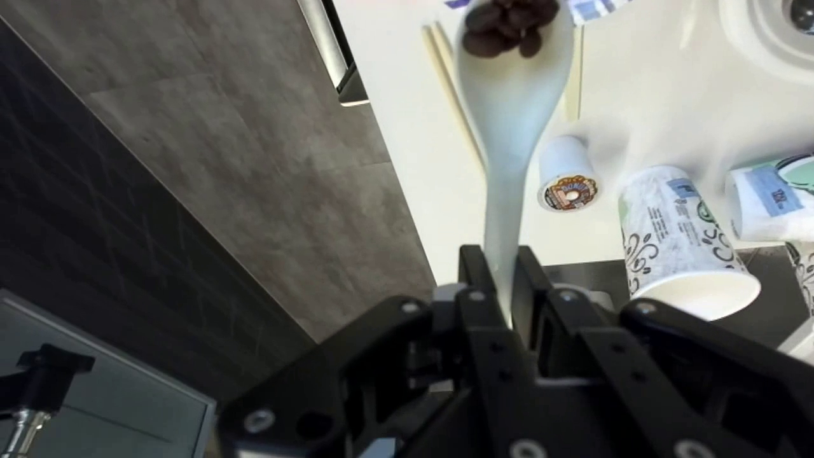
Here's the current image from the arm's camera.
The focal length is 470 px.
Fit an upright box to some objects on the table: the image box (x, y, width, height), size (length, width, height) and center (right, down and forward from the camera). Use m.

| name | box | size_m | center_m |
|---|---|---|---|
| coffee pod | [538, 136, 62, 76] | [0.044, 0.034, 0.048] | [0.124, -0.048, 0.367] |

